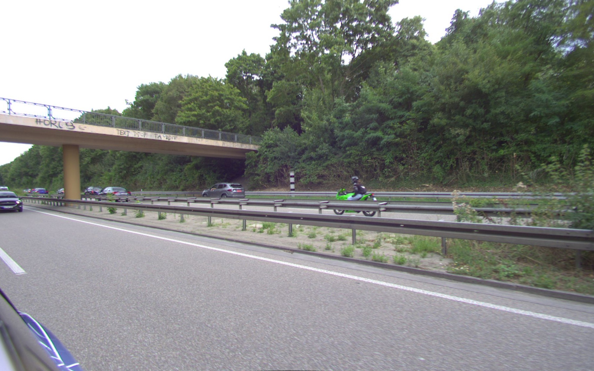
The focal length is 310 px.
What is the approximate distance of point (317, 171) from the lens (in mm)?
29107

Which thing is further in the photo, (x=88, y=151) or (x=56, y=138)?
(x=88, y=151)

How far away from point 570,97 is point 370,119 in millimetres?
13393

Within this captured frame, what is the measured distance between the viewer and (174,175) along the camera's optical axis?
47.5 m

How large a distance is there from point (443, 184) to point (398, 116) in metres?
6.20

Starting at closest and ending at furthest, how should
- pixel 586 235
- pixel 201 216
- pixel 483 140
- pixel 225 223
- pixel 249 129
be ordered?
1. pixel 586 235
2. pixel 225 223
3. pixel 201 216
4. pixel 483 140
5. pixel 249 129

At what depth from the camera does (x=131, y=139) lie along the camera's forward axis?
2747cm

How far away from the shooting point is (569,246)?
5.34 m

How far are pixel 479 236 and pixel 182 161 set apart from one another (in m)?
54.6

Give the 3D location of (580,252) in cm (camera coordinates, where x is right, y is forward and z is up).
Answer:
(487, 521, -112)

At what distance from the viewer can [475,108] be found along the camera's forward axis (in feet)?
63.4

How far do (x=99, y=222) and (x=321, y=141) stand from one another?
814 inches

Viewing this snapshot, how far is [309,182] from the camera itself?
3100 cm

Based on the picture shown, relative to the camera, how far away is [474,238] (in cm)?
644

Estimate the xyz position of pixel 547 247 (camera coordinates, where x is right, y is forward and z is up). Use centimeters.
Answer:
(434, 525, -104)

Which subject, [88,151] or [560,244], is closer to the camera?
[560,244]

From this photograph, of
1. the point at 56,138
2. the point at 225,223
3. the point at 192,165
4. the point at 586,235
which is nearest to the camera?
the point at 586,235

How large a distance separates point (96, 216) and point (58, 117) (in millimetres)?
10787

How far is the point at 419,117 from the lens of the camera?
2312 centimetres

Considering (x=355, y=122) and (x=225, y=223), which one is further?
(x=355, y=122)

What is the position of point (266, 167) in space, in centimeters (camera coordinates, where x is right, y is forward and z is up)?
(-282, 3381, 180)

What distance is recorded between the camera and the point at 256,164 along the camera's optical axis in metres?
36.5

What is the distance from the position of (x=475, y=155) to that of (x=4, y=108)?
3161cm
